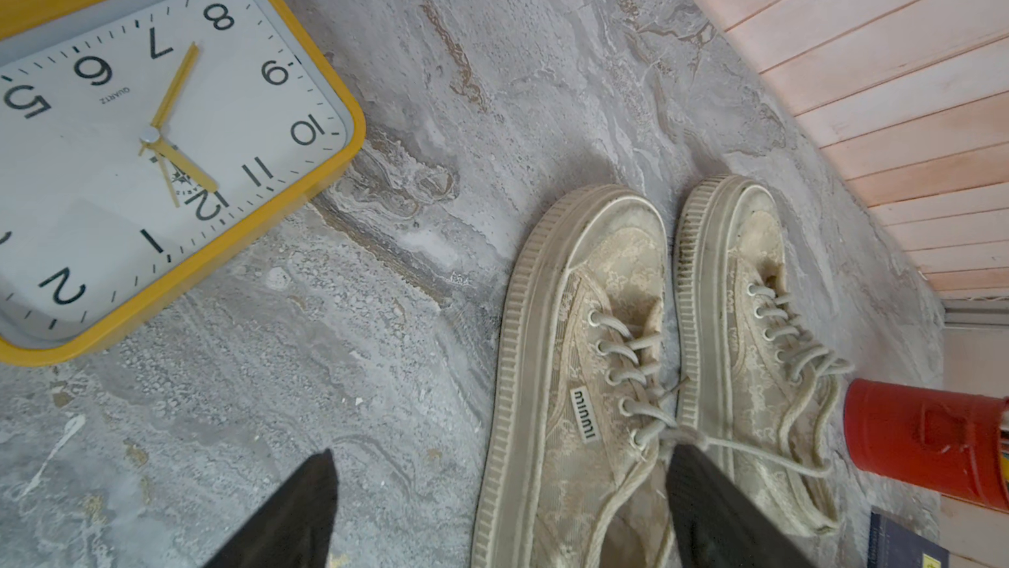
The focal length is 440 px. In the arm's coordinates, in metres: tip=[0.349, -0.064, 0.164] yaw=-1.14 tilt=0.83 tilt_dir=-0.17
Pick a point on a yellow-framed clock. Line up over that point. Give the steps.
Yellow-framed clock: pixel (93, 158)
Going straight down, the gripper lands at: (349, 376)
Offset right in the image ≈ -0.102 m
Offset up in the image ≈ 0.083 m
Image right, in the arm's axes = (cos(yaw), sin(yaw)) = (cos(-1.14), sin(-1.14)) = (0.418, -0.909)
Image up, in the arm's axes = (-sin(yaw), cos(yaw)) = (0.909, 0.418)
Move = offset right * image right + offset up * image up = -0.102 * (0.418, -0.909) + 0.083 * (0.909, 0.418) = (0.033, 0.127) m
Target = tip + move = (0.349, -0.064) + (0.033, 0.127) = (0.382, 0.063) m
Length of the move = sqrt(0.033^2 + 0.127^2) = 0.131 m
Lined up already (within 0.02 m)? 0.131 >= 0.02, so no
